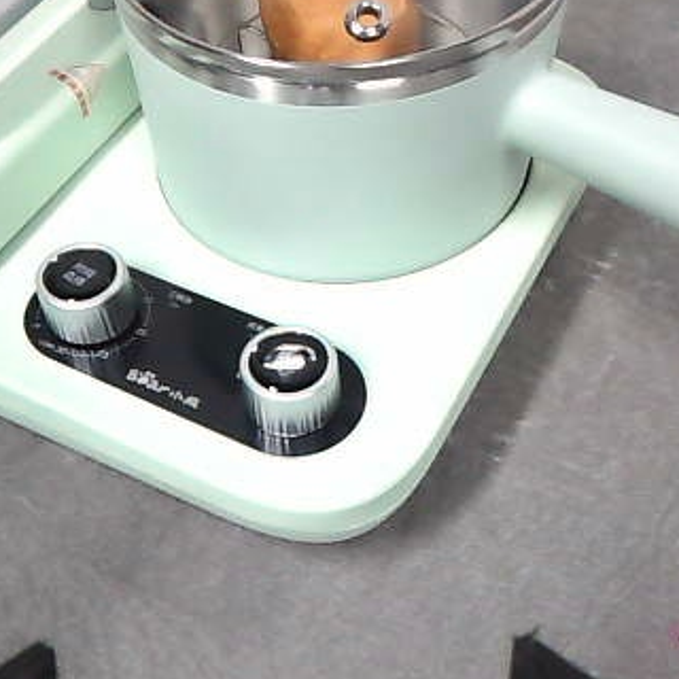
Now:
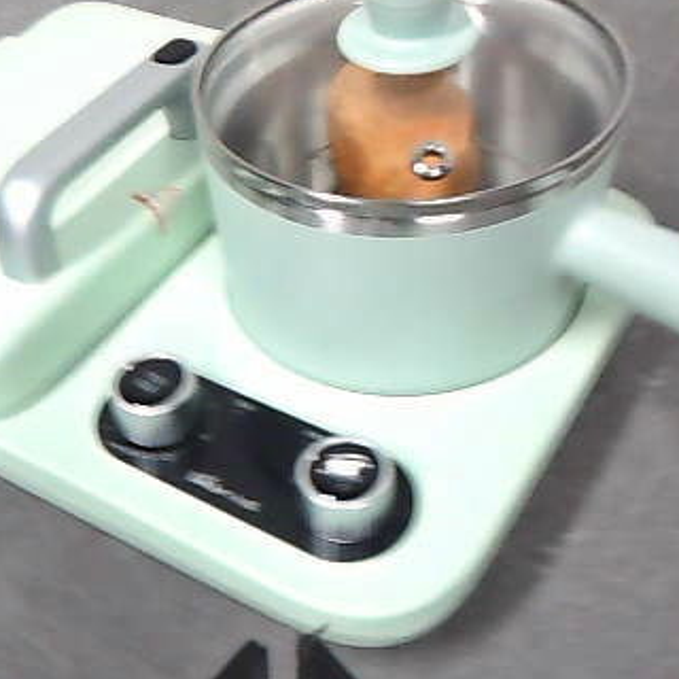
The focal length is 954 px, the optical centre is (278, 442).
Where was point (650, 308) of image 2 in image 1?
[599, 179]
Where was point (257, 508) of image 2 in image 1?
[200, 404]
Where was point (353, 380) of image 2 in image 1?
[296, 268]
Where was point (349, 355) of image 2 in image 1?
[290, 240]
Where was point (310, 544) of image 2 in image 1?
[257, 439]
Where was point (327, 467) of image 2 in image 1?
[271, 360]
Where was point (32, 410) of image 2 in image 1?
out of view
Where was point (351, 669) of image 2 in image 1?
[303, 566]
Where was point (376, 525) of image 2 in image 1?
[323, 417]
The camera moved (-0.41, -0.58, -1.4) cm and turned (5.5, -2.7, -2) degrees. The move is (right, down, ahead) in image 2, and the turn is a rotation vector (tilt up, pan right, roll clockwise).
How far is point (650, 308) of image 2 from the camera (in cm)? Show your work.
In image 1: (599, 179)
Lens distortion: small
Corrected for the turn = (599, 179) rotated by (-5.5, 2.7, 2) degrees = (650, 284)
Parallax in y = 284 - 308 = -24 px
Pixels from centre = 284 - 442 = -158 px
Depth = (focal length * move down - pixels from centre * move ahead) / parallax = (954 * (-0.58) - (-158) * (-1.4)) / (-24) = (-553.32 - 221.2) / (-24) = -774.52 / (-24) = 32.3 cm
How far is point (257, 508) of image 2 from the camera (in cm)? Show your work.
In image 1: (200, 404)
Lens distortion: small
Corrected for the turn = (200, 404) rotated by (-5.5, 2.7, 2) degrees = (245, 494)
Parallax in y = 494 - 508 = -14 px
Pixels from centre = 494 - 442 = 52 px
Depth = (focal length * move down - pixels from centre * move ahead) / parallax = (954 * (-0.58) - 52 * (-1.4)) / (-14) = (-553.32 - (-72.8)) / (-14) = -480.52 / (-14) = 34.3 cm
